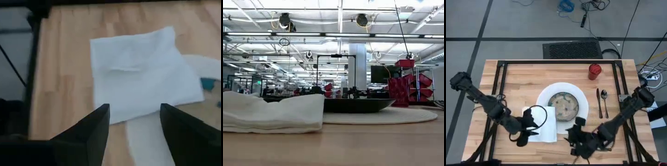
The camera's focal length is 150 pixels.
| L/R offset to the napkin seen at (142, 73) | 43 millimeters right. |
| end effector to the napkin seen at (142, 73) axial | 254 millimeters. |
